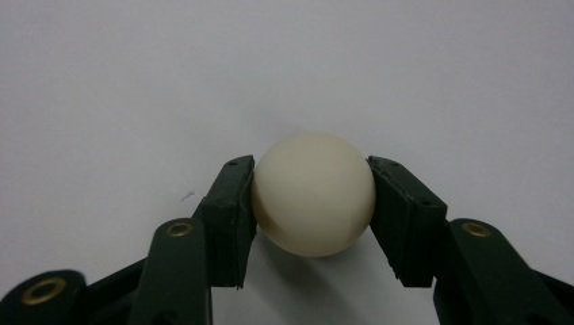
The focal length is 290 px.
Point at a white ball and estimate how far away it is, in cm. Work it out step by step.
Position in the image: (313, 182)
Edge pixels: (313, 133), (313, 256)
Apparent size = 256 - 133 = 123 px
Actual size ~ 3.5 cm
Depth = focal length * actual size / apparent size = 290 * 3.5 / 123 = 8.3 cm
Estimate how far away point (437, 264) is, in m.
0.071
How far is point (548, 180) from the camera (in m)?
0.134
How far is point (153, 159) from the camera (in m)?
0.124
